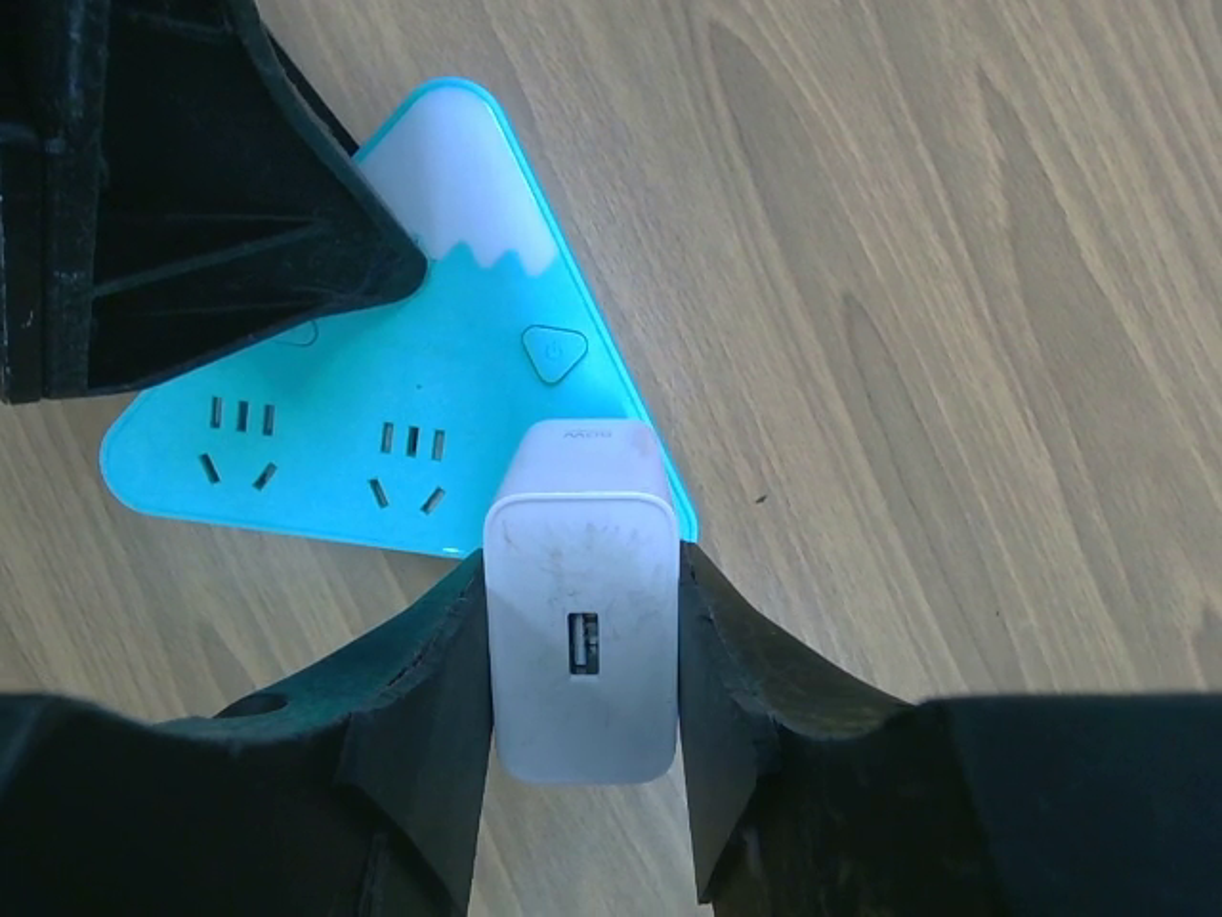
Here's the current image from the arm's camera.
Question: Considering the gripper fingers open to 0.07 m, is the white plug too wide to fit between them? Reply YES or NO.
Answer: NO.

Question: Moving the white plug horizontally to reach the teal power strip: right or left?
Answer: left

